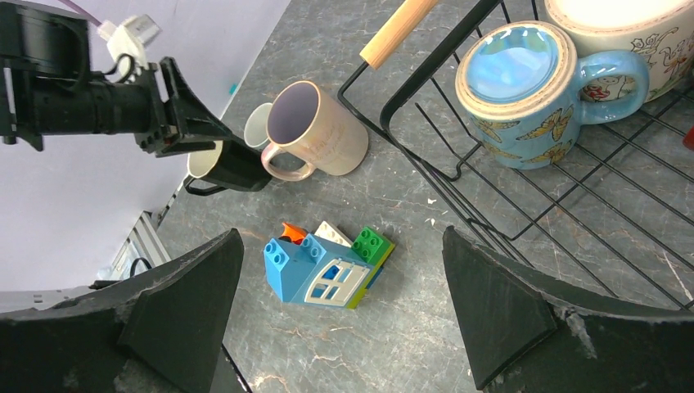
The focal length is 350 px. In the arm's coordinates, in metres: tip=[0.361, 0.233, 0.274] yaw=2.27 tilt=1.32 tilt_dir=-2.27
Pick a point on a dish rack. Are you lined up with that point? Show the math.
Dish rack: pixel (586, 217)
Going straight down, the gripper lands at: (483, 295)
Offset right in the picture ≈ 0.101 m
Offset up in the picture ≈ 0.063 m
Picture right, in the arm's axes = (cos(yaw), sin(yaw)) = (cos(2.27), sin(2.27)) = (-0.644, 0.765)
Picture up, in the arm's axes = (-sin(yaw), cos(yaw)) = (-0.765, -0.644)
Move = offset right × picture right + offset up × picture up = 0.101 × (-0.644, 0.765) + 0.063 × (-0.765, -0.644) = (-0.113, 0.037) m
New position = tip + move = (0.361, 0.233) + (-0.113, 0.037) = (0.248, 0.270) m
Length of the move = √((-0.113)² + 0.037²) = 0.119 m
Lined up (within 0.02 m)? 0.119 ≥ 0.02, so no
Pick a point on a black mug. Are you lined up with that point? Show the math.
Black mug: pixel (227, 165)
Going straight down, the gripper lands at: (483, 295)
Offset right in the picture ≈ -0.311 m
Offset up in the picture ≈ 0.192 m
Picture right, in the arm's axes = (cos(yaw), sin(yaw)) = (cos(2.27), sin(2.27)) = (-0.644, 0.765)
Picture up, in the arm's axes = (-sin(yaw), cos(yaw)) = (-0.765, -0.644)
Move = offset right × picture right + offset up × picture up = -0.311 × (-0.644, 0.765) + 0.192 × (-0.765, -0.644) = (0.053, -0.362) m
New position = tip + move = (0.361, 0.233) + (0.053, -0.362) = (0.414, -0.129) m
Length of the move = √(0.053² + (-0.362)²) = 0.366 m
Lined up (within 0.02 m)? 0.366 ≥ 0.02, so no
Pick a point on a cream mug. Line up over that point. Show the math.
Cream mug: pixel (317, 133)
Going straight down, the gripper lands at: (483, 295)
Offset right in the picture ≈ -0.138 m
Offset up in the picture ≈ 0.180 m
Picture right, in the arm's axes = (cos(yaw), sin(yaw)) = (cos(2.27), sin(2.27)) = (-0.644, 0.765)
Picture up, in the arm's axes = (-sin(yaw), cos(yaw)) = (-0.765, -0.644)
Move = offset right × picture right + offset up × picture up = -0.138 × (-0.644, 0.765) + 0.180 × (-0.765, -0.644) = (-0.049, -0.221) m
New position = tip + move = (0.361, 0.233) + (-0.049, -0.221) = (0.312, 0.012) m
Length of the move = √((-0.049)² + (-0.221)²) = 0.226 m
Lined up already (within 0.02 m)? 0.226 ≥ 0.02, so no
